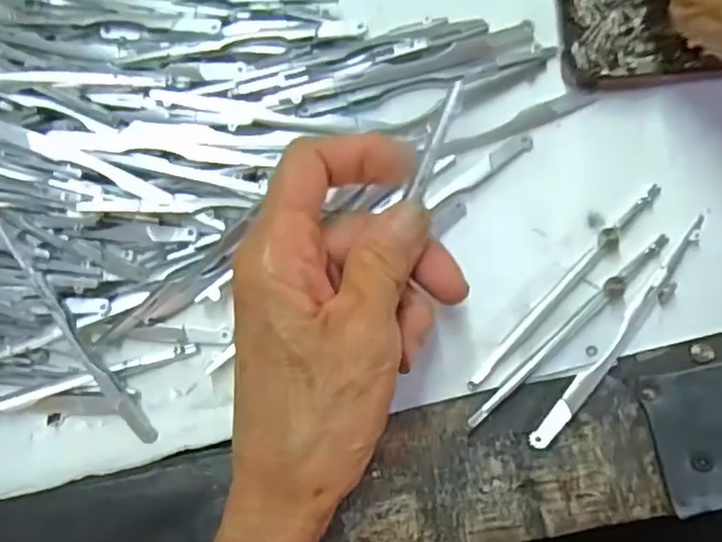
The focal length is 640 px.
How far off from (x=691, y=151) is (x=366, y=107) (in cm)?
12.3

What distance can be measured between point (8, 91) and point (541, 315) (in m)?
0.232

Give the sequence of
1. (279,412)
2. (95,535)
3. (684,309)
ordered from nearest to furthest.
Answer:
1. (279,412)
2. (95,535)
3. (684,309)

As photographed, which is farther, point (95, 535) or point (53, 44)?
point (53, 44)

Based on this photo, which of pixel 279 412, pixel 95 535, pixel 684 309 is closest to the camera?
pixel 279 412

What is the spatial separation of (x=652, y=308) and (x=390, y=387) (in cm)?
12.2

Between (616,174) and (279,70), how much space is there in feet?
0.448

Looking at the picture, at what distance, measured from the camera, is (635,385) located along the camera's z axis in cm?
25.4

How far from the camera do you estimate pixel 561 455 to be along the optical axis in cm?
25.0

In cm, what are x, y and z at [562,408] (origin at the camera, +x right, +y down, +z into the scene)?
(7.3, 5.2, 24.8)

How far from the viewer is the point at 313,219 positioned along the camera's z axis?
0.192 meters

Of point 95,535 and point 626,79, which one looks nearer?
point 95,535

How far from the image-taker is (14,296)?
9.42 inches

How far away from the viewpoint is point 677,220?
262 mm

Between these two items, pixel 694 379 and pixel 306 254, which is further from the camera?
pixel 694 379

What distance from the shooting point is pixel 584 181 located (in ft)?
0.875

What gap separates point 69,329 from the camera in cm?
24.0

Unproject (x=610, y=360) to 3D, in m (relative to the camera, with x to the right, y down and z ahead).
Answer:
(0.089, 0.034, 0.249)

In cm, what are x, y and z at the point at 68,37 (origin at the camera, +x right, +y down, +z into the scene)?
(-12.6, -9.9, 27.0)

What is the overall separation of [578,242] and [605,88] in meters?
0.061

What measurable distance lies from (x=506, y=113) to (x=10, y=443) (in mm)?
240

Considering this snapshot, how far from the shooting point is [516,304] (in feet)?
0.845

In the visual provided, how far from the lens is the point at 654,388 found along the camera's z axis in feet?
0.824
